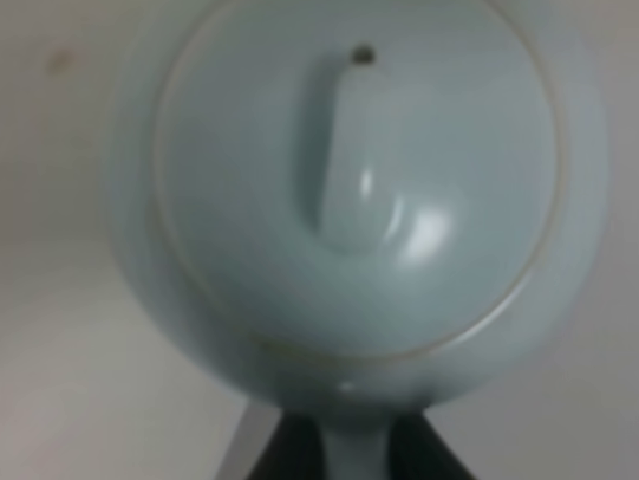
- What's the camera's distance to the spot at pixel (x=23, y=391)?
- 25.4 cm
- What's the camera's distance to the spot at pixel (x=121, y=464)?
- 29.1 cm
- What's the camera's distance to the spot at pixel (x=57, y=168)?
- 22.0 cm
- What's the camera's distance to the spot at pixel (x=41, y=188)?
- 22.0 cm
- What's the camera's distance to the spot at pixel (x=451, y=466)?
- 9.3 cm
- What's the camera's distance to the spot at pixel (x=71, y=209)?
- 23.2 cm
